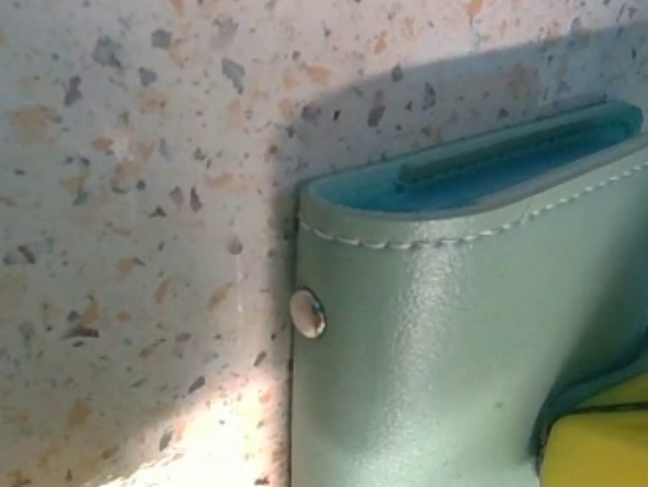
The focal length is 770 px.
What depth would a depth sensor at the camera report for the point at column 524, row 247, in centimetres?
From the lens, the point at column 524, row 247 is about 10 centimeters away.
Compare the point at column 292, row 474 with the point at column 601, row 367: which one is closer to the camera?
Measured from the camera, the closer of the point at column 292, row 474 and the point at column 601, row 367 is the point at column 292, row 474.
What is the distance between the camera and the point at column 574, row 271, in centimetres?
The point at column 574, row 271 appears at a camera distance of 11 centimeters.
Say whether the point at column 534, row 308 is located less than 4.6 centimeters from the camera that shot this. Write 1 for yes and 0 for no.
0
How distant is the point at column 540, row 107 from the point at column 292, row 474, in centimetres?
Taking depth into account, the point at column 292, row 474 and the point at column 540, row 107 are 7 centimeters apart.
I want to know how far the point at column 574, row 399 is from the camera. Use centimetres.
From where the picture was taken, the point at column 574, row 399 is about 13 centimeters away.
